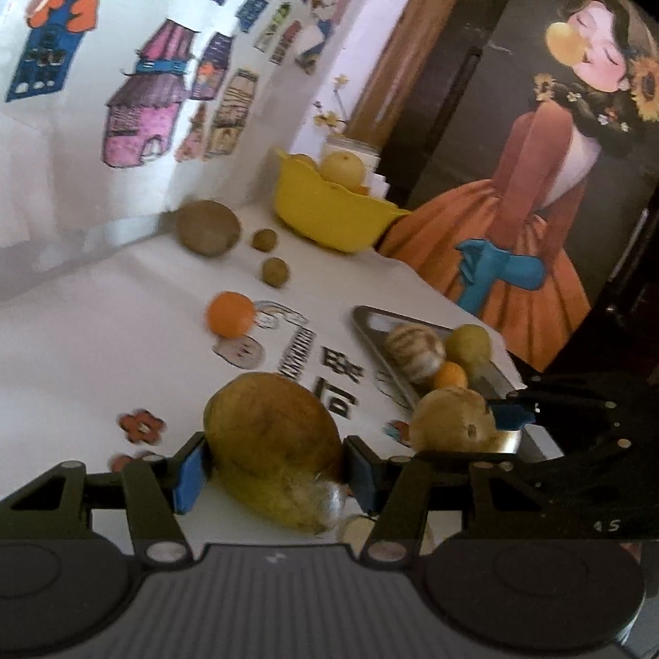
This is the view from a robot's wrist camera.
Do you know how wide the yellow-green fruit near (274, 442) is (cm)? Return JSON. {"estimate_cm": 4.8}
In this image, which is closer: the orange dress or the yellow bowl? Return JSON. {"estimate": "yellow bowl"}
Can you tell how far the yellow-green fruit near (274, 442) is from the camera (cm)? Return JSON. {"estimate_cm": 12.7}
